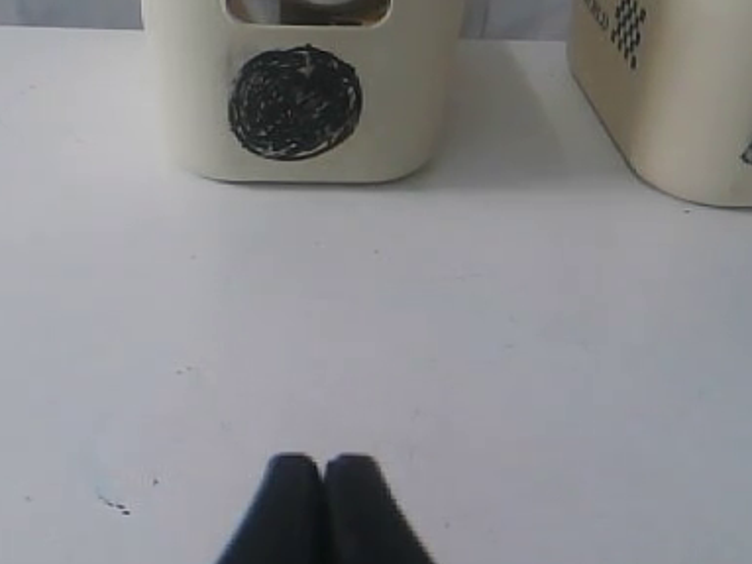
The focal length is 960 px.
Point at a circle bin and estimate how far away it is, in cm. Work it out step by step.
Location: (275, 99)
Opposite edges: (144, 10), (464, 10)
Size in the image = 464 − 144 = 320 px
Actual size ≈ 15.7 cm
Distance from the camera = focal length × actual size / size in the image = 960 × 15.7 / 320 = 47.1 cm
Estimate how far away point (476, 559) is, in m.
0.319
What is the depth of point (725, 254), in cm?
48.3
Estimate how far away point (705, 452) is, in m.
0.368
